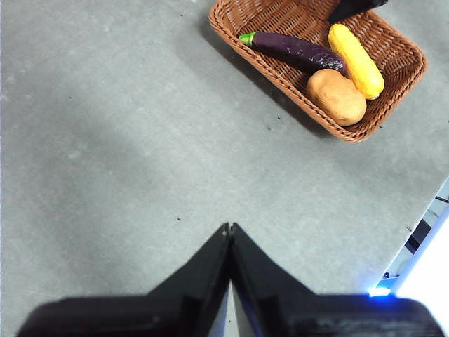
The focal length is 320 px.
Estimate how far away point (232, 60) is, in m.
0.518
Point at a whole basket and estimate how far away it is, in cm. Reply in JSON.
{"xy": [400, 60], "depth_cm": 49.1}
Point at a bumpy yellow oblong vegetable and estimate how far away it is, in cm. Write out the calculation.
Location: (363, 73)
Edges: (347, 66), (367, 52)
Apparent span = √((367 − 347)² + (66 − 52)²) = 24 px
Real span ≈ 3.7 cm
Distance = focal length × real span ÷ apparent span = 320 × 3.7 ÷ 24 = 49.3 cm
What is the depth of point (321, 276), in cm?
42.8
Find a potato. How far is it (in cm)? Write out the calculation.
Location: (332, 91)
Edges: (313, 75), (362, 117)
Apparent span = √((362 − 313)² + (117 − 75)²) = 65 px
Real span ≈ 9.0 cm
Distance = focal length × real span ÷ apparent span = 320 × 9.0 ÷ 65 = 44.3 cm
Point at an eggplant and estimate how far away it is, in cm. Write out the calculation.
Location: (304, 55)
Edges: (242, 34), (345, 70)
Apparent span = √((345 − 242)² + (70 − 34)²) = 109 px
Real span ≈ 16.7 cm
Distance = focal length × real span ÷ apparent span = 320 × 16.7 ÷ 109 = 49.0 cm
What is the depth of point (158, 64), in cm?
50.4
